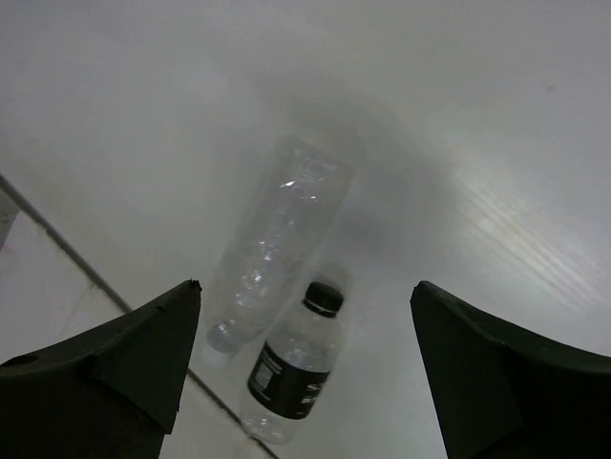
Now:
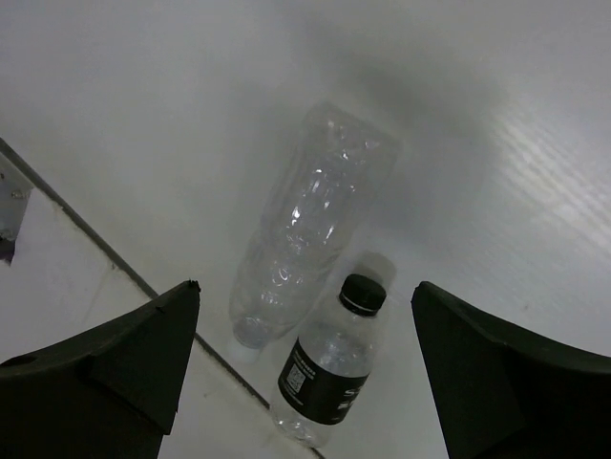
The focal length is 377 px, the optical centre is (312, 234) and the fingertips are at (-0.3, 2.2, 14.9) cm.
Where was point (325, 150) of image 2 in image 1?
[292, 170]
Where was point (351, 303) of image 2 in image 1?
[314, 305]
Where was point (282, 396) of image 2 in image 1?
[250, 394]
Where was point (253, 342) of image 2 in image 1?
[225, 347]
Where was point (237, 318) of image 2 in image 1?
[212, 324]
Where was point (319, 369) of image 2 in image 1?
[285, 364]
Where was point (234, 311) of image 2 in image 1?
[209, 316]
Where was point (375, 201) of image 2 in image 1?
[333, 213]
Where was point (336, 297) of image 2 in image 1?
[300, 302]
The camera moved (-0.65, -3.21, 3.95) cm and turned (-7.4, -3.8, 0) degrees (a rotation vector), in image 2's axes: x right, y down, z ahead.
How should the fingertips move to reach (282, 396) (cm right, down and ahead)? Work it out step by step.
In image 1: (250, 394)
Lens distortion: small
With the camera's turn undone = (250, 394) rotated by (7.4, 3.8, 0) degrees = (278, 338)
Shift in y = 338 - 396 = -58 px
Pixels from centre = 338 - 234 = 104 px
Depth = (focal length * move down - pixels from centre * move ahead) / shift = (377 * (-3.21) - 104 * 3.95) / (-58) = (-1210.17 - 410.8) / (-58) = -1620.97 / (-58) = 27.9 cm
Right of the camera = (x - centre x) * depth / focal length = (282 - 312) * 27.9 / 377 = -2.2 cm
Down from the camera = (y - centre y) * depth / focal length = (396 - 234) * 27.9 / 377 = 12.0 cm
Offset = (right, down, depth) - fingertips = (-2.2, 12.0, 27.9) - (-0.3, 2.2, 14.9) = (-1.9, 9.8, 13.0) cm
Would closing now pinch that exact spot? no
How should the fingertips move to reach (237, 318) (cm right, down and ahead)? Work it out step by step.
In image 1: (212, 324)
Lens distortion: small
With the camera's turn undone = (212, 324) rotated by (7.4, 3.8, 0) degrees = (240, 273)
Shift in y = 273 - 318 = -45 px
Pixels from centre = 273 - 234 = 39 px
Depth = (focal length * move down - pixels from centre * move ahead) / shift = (377 * (-3.21) - 39 * 3.95) / (-45) = (-1210.17 - 154.05) / (-45) = -1364.22 / (-45) = 30.3 cm
Right of the camera = (x - centre x) * depth / focal length = (237 - 312) * 30.3 / 377 = -6.0 cm
Down from the camera = (y - centre y) * depth / focal length = (318 - 234) * 30.3 / 377 = 6.8 cm
Offset = (right, down, depth) - fingertips = (-6.0, 6.8, 30.3) - (-0.3, 2.2, 14.9) = (-5.7, 4.6, 15.4) cm
Would closing now pinch that exact spot? no
